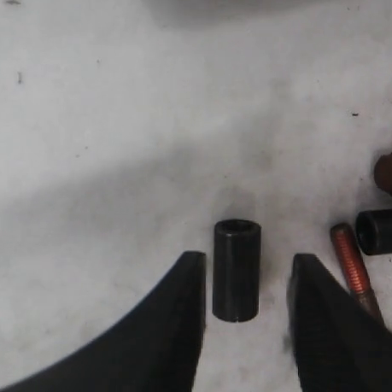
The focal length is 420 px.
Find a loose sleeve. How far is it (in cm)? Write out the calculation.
Position in the image: (236, 270)
Edges: (234, 322), (238, 219)
Span in the image = sqrt((238 - 234)^2 + (322 - 219)^2) = 103 px
Actual span: about 3.7 cm
Distance = focal length * actual span / span in the image = 420 * 3.7 / 103 = 15.1 cm
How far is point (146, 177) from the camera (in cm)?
15.3
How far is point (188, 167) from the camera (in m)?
0.156
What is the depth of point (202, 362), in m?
0.168
